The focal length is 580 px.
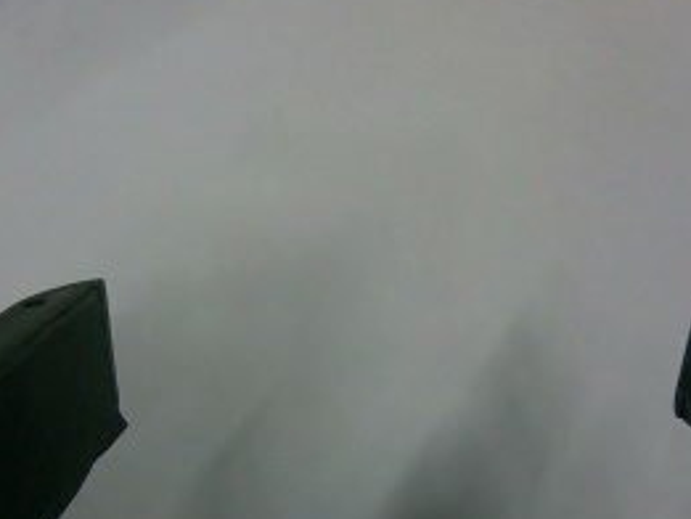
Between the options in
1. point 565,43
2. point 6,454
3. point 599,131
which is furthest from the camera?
point 565,43

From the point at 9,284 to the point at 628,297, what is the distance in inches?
6.32

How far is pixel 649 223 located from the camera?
17.2cm

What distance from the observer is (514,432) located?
13.4 centimetres

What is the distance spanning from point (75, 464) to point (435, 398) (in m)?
0.083

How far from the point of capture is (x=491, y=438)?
0.435 ft

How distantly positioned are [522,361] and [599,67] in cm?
12.1

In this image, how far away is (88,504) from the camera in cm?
11.6

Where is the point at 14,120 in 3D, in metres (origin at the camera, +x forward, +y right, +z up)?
(0.164, -0.094, 0.040)

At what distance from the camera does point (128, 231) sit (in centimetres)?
15.0

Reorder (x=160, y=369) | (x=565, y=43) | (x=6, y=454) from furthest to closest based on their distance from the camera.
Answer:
(x=565, y=43) → (x=160, y=369) → (x=6, y=454)

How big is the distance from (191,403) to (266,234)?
1.92 inches

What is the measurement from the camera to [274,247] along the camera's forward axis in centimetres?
15.2

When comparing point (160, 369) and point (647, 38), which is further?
point (647, 38)

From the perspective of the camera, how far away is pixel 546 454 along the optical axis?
132 mm

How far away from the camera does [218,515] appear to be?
117 millimetres

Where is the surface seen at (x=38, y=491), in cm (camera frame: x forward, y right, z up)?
(6.9, -3.8, -2.8)

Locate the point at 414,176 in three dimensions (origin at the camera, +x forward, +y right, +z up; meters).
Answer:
(0.171, 0.020, 0.024)

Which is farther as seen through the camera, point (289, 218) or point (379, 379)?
point (289, 218)

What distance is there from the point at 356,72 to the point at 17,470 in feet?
0.515

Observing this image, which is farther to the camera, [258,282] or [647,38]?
[647,38]

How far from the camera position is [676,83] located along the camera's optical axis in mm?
207

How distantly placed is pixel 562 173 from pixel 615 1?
0.098m
